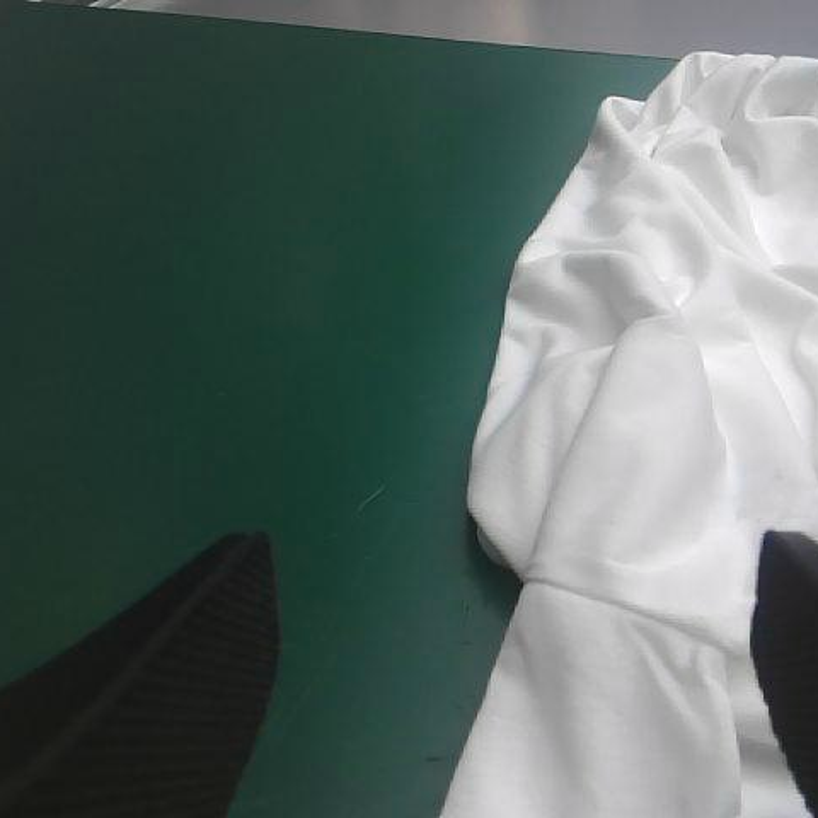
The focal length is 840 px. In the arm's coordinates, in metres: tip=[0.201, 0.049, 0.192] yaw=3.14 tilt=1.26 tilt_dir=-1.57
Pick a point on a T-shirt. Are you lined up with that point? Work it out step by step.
T-shirt: pixel (723, 392)
Where the gripper would land, going straight down: below the picture
Gap right in the picture: about 0.082 m
Gap up in the picture: about 0.162 m
Picture right, in the arm's axes = (cos(yaw), sin(yaw)) = (cos(3.14), sin(3.14)) = (-1.000, 0.002)
Picture up, in the arm's axes = (-sin(yaw), cos(yaw)) = (-0.002, -1.000)
Move = gap right * picture right + gap up * picture up = 0.082 * (-1.000, 0.002) + 0.162 * (-0.002, -1.000) = (-0.082, -0.162) m
Goal = tip + move = (0.201, 0.049) + (-0.082, -0.162) = (0.119, -0.113) m
Distance to move = sqrt((-0.082)^2 + (-0.162)^2) = 0.182 m
Lined up (within 0.02 m)? 0.182 >= 0.02, so no
